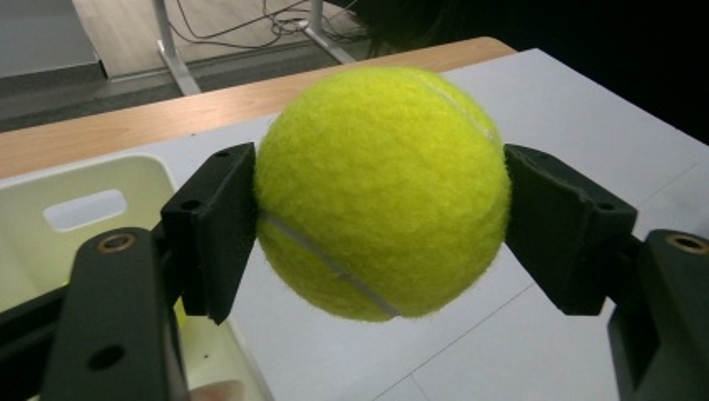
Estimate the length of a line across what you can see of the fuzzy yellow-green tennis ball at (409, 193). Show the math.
True size: about 6.5 cm
Opposite edges: (256, 193), (509, 193)
Apparent size = 509 - 256 = 253 px
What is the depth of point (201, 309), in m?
0.081
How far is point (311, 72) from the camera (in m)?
0.524
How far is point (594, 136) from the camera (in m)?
0.474
